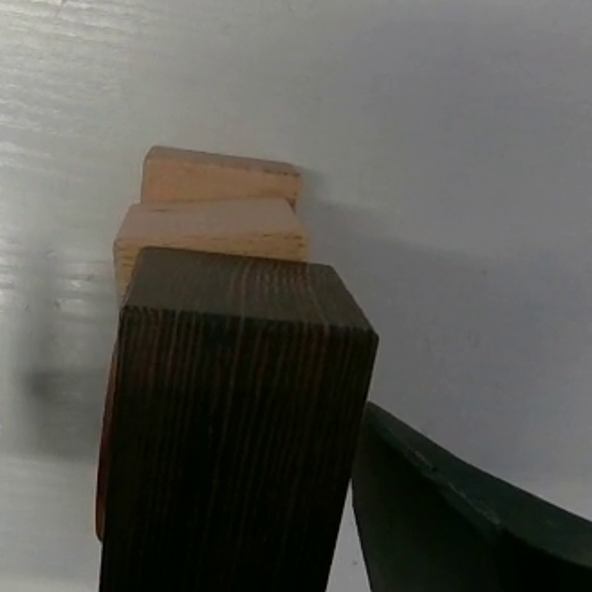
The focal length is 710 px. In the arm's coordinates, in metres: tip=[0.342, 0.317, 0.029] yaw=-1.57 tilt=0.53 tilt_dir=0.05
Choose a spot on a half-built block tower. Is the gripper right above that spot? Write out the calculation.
Half-built block tower: at (231, 481)
Where the gripper would land: (166, 418)
Offset right in the image ≈ 0.012 m
Offset up in the image ≈ 0.021 m (measured parallel to the ground, though from here the point appears below the landing spot)
Image right, in the arm's axes = (cos(yaw), sin(yaw)) = (cos(-1.57), sin(-1.57)) = (0.001, -1.000)
Image up, in the arm's axes = (-sin(yaw), cos(yaw)) = (1.000, 0.001)
Move = offset right * image right + offset up * image up = 0.012 * (0.001, -1.000) + 0.021 * (1.000, 0.001) = (0.021, -0.012) m
New position = tip + move = (0.342, 0.317) + (0.021, -0.012) = (0.363, 0.305) m
Length of the move = sqrt(0.021^2 + (-0.012)^2) = 0.024 m
Lined up (within 0.02 m)? 0.024 >= 0.02, so no
